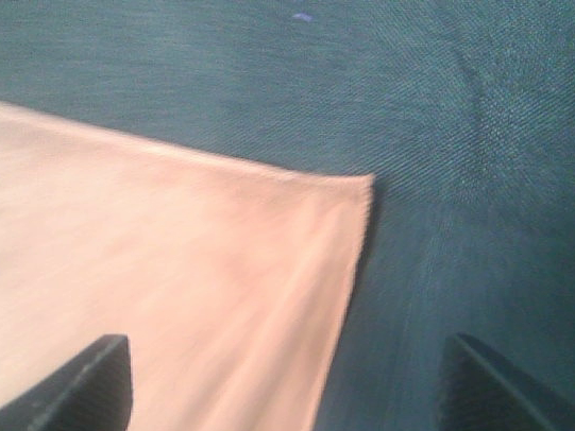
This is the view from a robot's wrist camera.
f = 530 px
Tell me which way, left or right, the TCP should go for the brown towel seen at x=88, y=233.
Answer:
Easy: left.
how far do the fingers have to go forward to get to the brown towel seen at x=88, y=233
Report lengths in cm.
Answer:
Approx. 13.6 centimetres.
